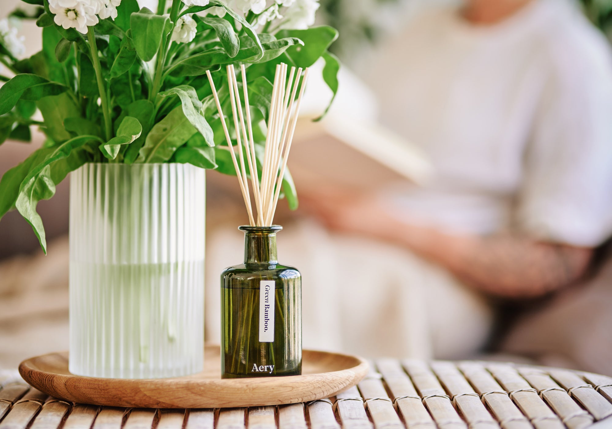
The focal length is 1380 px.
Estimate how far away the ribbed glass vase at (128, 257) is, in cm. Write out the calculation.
Endpoints: (138, 164), (135, 377)
True size ≈ 18.0 cm
Apparent size = √((138 − 135)² + (377 − 164)²) = 213 px
Distance = focal length × true size / apparent size = 1380 × 18.0 / 213 = 116.6 cm
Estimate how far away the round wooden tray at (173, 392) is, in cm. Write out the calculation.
Endpoints: (19, 372), (368, 372)
True size ≈ 28.3 cm
Apparent size = 368 − 19 = 349 px
Distance = focal length × true size / apparent size = 1380 × 28.3 / 349 = 111.9 cm
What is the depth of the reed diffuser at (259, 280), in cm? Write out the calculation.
Endpoints: (242, 64), (254, 375)
True size ≈ 25.8 cm
Apparent size = √((254 − 242)² + (375 − 64)²) = 311 px
Distance = focal length × true size / apparent size = 1380 × 25.8 / 311 = 114.5 cm
